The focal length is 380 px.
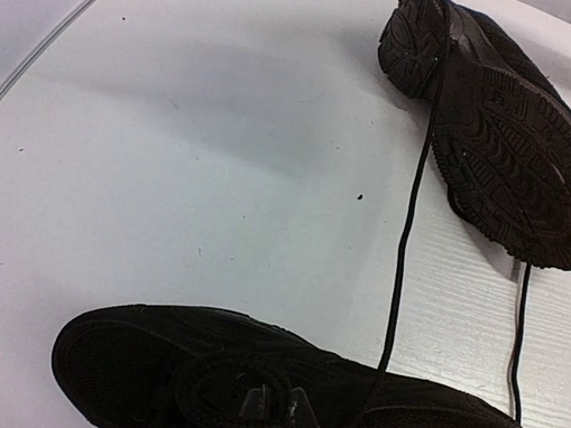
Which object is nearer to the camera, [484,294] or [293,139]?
[484,294]

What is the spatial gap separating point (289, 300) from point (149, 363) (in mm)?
108

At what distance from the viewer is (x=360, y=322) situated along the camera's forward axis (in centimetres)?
24.1

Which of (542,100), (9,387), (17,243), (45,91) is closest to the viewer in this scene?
(542,100)

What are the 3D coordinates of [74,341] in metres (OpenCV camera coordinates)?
(-0.114, 0.070, 0.178)

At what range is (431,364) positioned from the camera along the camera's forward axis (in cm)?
22.5

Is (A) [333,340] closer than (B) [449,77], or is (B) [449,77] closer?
(A) [333,340]

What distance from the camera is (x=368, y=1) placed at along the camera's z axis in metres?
0.398

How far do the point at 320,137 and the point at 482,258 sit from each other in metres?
0.160

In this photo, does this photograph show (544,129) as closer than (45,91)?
Yes

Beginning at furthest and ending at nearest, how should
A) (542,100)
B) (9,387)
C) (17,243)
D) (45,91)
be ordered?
(45,91), (17,243), (9,387), (542,100)

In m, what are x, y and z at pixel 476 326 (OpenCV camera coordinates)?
(0.132, 0.078, 0.235)

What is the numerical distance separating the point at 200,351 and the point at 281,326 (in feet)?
0.262

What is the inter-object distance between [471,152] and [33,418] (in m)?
0.372

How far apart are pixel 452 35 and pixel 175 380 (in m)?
0.285

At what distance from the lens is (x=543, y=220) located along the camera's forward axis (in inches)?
7.99

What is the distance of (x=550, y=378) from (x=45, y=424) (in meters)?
0.364

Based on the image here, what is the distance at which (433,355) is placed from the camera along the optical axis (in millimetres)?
228

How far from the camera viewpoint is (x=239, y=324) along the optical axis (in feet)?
0.678

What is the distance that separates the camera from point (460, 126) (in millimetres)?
253

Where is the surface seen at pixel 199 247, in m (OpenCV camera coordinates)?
(-0.062, 0.024, 0.268)

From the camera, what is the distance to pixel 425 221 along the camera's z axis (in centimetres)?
27.1

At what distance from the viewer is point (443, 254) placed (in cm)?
25.9
